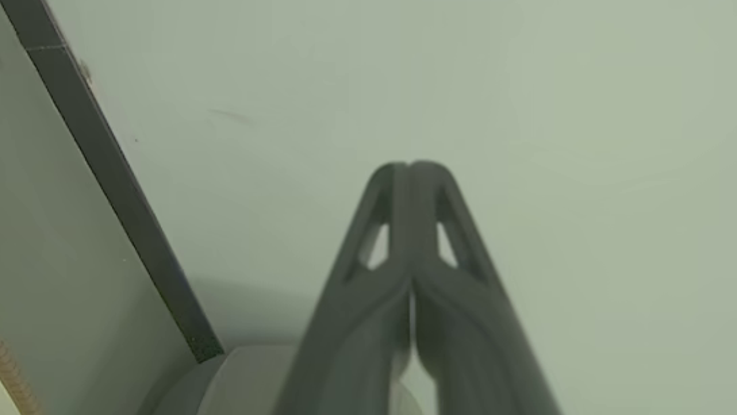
| camera range to pixel x=50, y=22 | 64 centimeters |
| pixel x=0, y=380 to pixel x=25, y=56 straight line | 35 centimeters |
| straight-line distance pixel x=50, y=22 to pixel x=14, y=180 | 16 centimeters |
| pixel x=102, y=323 distance from pixel x=419, y=99 | 45 centimeters |
| shallower of pixel x=102, y=323 and pixel x=25, y=56 | pixel x=25, y=56 |
| less depth (pixel x=14, y=180 vs pixel x=208, y=303) | pixel x=14, y=180 |
| pixel x=419, y=99 distance from lens | 62 centimeters |
| lens-to-pixel x=0, y=380 distance | 46 centimeters |
